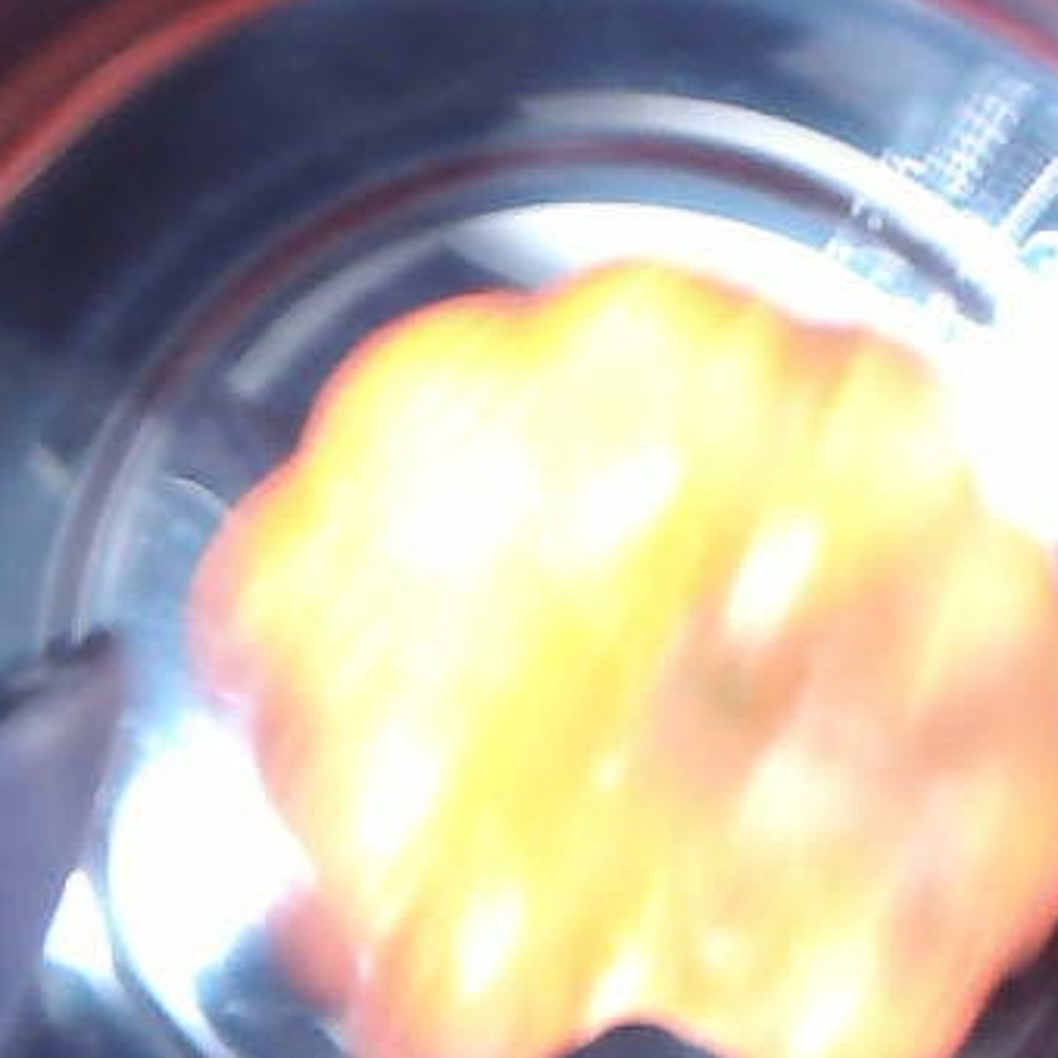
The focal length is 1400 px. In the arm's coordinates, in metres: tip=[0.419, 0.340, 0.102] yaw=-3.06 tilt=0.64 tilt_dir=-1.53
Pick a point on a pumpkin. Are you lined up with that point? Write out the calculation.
Pumpkin: pixel (656, 691)
Where the gripper would land if lowered vertically: (613, 660)
Gap right in the picture ≈ 0.002 m
Gap up in the picture ≈ -0.004 m
Picture right, in the arm's axes = (cos(yaw), sin(yaw)) = (cos(-3.06), sin(-3.06)) = (-0.997, -0.082)
Picture up, in the arm's axes = (-sin(yaw), cos(yaw)) = (0.082, -0.997)
Move = gap right × picture right + gap up × picture up = 0.002 × (-0.997, -0.082) + (-0.004) × (0.082, -0.997) = (-0.002, 0.004) m
Target = tip + move = (0.419, 0.340) + (-0.002, 0.004) = (0.417, 0.344) m
Length of the move = √((-0.002)² + 0.004²) = 0.004 m
Lined up (within 0.02 m)? 0.004 < 0.02, so yes
